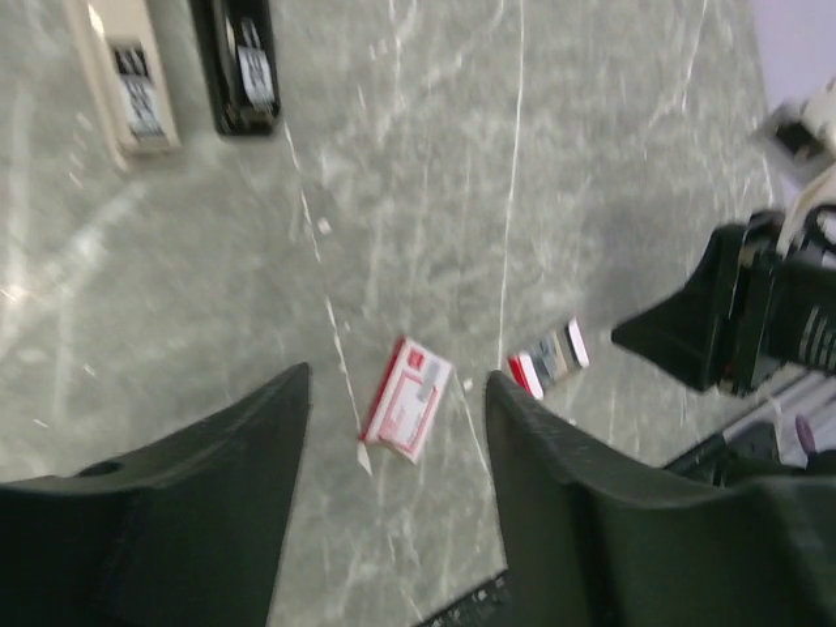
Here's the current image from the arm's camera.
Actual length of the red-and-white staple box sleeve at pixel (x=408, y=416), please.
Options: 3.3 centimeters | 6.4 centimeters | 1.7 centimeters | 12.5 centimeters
6.4 centimeters
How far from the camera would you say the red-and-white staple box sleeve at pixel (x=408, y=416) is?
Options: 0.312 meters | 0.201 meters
0.312 meters
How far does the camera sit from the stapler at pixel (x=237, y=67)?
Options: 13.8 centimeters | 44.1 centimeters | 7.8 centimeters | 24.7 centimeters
24.7 centimeters
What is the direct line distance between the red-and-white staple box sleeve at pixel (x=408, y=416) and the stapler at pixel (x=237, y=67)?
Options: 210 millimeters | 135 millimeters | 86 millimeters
210 millimeters
